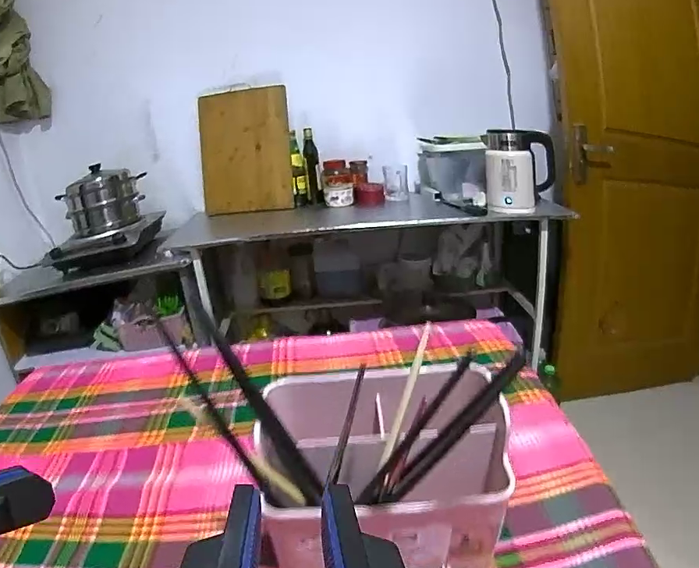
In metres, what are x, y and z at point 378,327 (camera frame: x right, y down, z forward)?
(0.098, 0.143, 1.610)

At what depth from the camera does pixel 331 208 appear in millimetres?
1554

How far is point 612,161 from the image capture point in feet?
4.489

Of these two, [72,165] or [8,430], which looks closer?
[8,430]

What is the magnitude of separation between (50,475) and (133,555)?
179 millimetres

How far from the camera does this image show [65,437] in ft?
1.611

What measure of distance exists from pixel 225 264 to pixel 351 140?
2.036ft

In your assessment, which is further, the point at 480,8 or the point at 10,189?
the point at 480,8

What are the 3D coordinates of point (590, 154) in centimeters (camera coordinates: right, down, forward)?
(76.5, -43.9, 135.7)

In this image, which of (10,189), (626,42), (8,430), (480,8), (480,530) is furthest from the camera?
(480,8)

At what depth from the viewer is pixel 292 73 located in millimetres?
1586

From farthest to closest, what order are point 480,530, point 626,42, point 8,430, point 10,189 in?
point 10,189 → point 626,42 → point 8,430 → point 480,530

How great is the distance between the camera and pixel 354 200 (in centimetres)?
160.5

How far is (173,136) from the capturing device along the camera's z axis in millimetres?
1618

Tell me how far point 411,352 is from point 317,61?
1.304 m

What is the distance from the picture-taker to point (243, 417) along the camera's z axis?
1.673ft

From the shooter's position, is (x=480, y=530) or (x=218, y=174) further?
(x=218, y=174)

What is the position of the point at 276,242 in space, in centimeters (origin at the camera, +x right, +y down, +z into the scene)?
(-24.3, -14.4, 162.1)

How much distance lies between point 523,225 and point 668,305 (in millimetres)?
666

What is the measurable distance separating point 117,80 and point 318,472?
5.682ft

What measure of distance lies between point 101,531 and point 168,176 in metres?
1.515

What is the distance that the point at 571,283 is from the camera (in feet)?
4.874

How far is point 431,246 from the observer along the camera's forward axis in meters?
1.704
